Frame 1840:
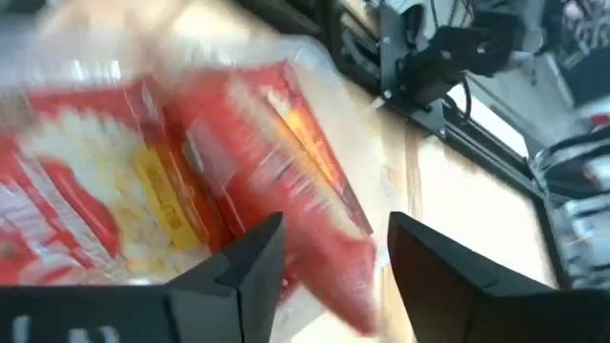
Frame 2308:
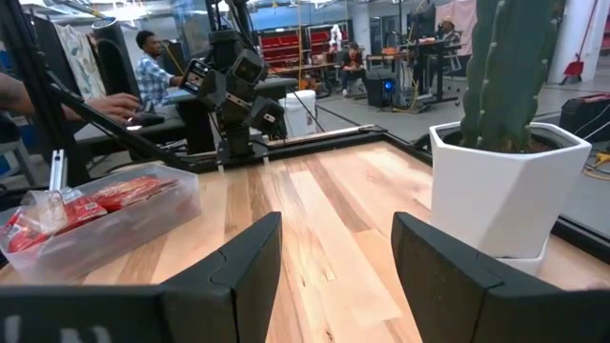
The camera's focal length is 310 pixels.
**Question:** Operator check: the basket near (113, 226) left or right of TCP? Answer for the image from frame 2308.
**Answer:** left

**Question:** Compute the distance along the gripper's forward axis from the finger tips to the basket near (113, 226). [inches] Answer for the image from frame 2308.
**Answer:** 11.2 inches

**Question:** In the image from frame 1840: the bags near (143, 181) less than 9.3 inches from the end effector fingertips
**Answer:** yes

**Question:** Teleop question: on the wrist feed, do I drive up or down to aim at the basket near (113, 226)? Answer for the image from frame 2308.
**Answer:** down

